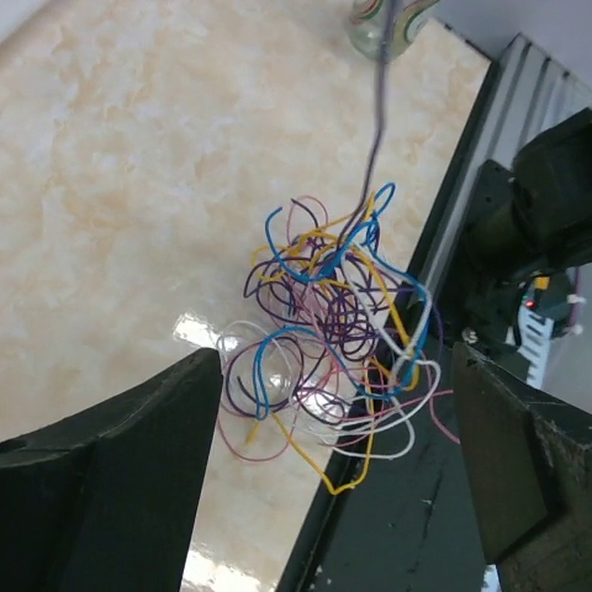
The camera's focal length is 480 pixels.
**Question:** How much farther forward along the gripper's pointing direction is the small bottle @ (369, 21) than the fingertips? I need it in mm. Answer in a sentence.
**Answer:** Ignoring sideways offset, the small bottle @ (369, 21) is ahead of the fingertips along the gripper's pointing direction by 377 mm.

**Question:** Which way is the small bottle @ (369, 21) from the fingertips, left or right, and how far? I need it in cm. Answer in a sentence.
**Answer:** Relative to the jaws, the side-to-side position of the small bottle @ (369, 21) is 2.9 cm to the right.

